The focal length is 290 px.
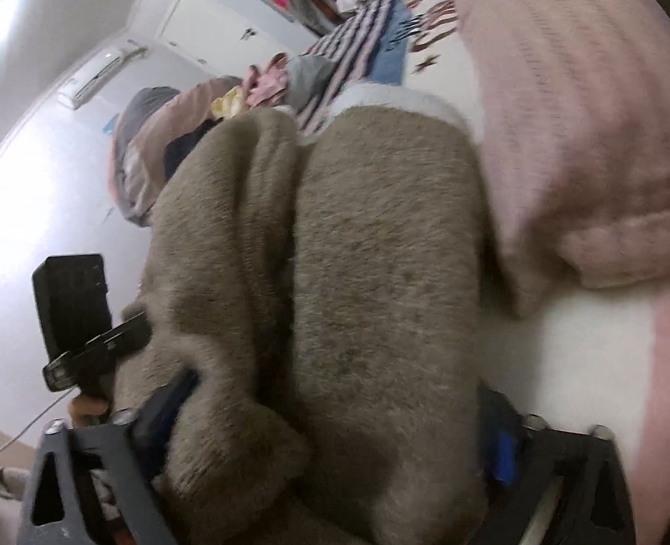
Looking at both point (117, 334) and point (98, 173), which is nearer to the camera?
point (117, 334)

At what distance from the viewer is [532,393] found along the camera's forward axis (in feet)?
0.257

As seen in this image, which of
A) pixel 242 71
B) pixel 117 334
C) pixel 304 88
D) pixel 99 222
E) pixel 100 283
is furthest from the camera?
pixel 242 71

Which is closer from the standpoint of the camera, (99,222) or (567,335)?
(567,335)

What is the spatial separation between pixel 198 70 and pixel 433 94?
3813 mm

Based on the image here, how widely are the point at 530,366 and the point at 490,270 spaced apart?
0.155 feet

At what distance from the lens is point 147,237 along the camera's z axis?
211.0cm

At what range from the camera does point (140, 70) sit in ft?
6.754

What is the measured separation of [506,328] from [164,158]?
0.770 meters

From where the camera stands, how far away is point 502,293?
0.348ft

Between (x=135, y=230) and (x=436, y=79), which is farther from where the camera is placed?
(x=135, y=230)

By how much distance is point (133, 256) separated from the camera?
6.553 ft

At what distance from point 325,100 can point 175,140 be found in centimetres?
38.5

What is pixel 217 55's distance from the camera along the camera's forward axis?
247.4 centimetres

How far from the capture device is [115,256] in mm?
1874

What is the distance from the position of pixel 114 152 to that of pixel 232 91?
62.4cm

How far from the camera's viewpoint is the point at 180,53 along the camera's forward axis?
2412 mm

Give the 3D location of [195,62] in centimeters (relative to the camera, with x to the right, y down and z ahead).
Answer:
(-171.6, -265.2, 256.2)

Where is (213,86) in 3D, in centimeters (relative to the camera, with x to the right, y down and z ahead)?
(-38.8, -60.8, 72.5)

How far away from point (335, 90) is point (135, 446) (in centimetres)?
52.0

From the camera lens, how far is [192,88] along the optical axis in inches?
26.71

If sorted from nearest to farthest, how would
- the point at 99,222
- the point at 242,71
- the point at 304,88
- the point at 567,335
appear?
the point at 567,335 → the point at 304,88 → the point at 99,222 → the point at 242,71

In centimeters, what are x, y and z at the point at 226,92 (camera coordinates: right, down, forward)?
(-35.1, -59.3, 75.4)
